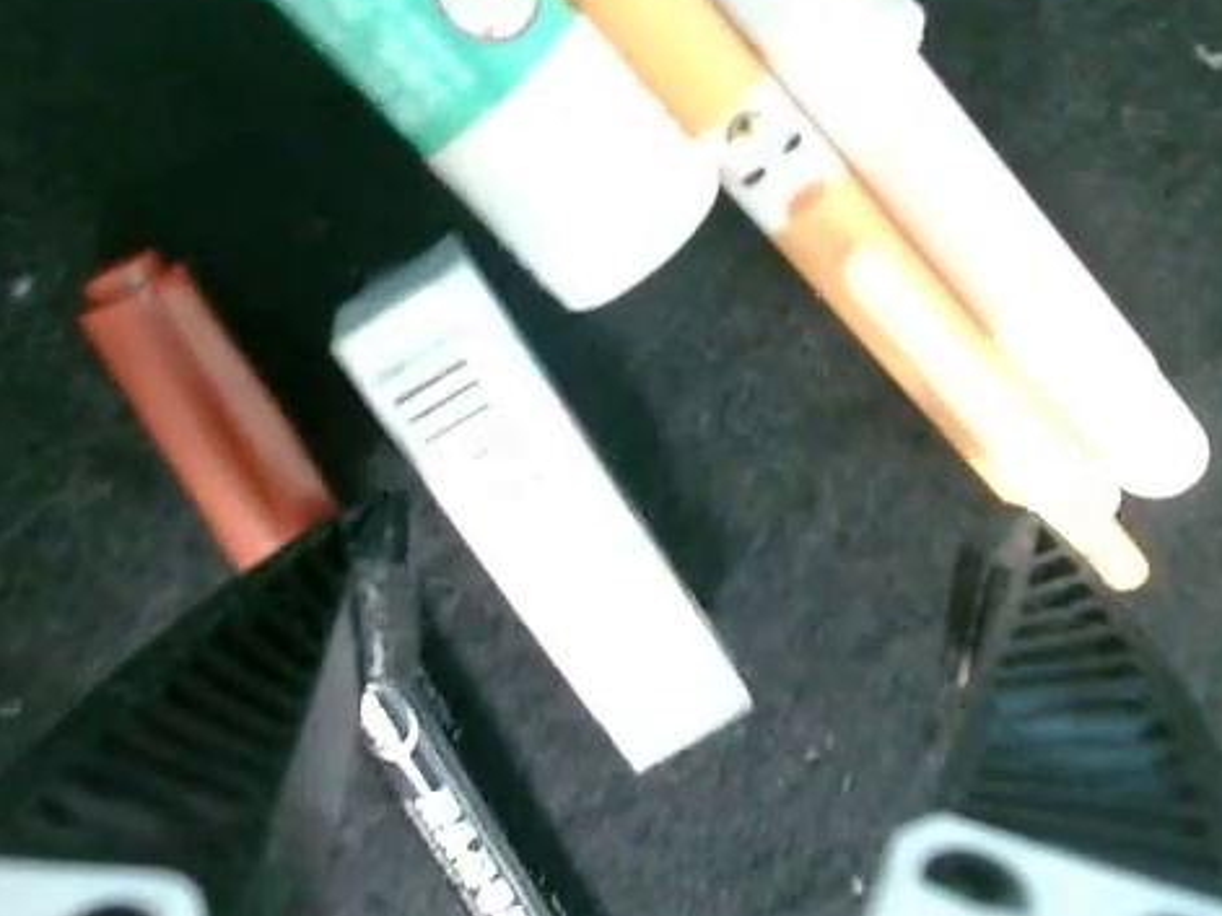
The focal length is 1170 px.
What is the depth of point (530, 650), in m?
0.155
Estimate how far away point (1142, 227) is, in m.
0.152
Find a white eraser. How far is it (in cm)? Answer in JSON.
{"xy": [426, 346], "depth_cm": 12.8}
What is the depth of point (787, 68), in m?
0.126
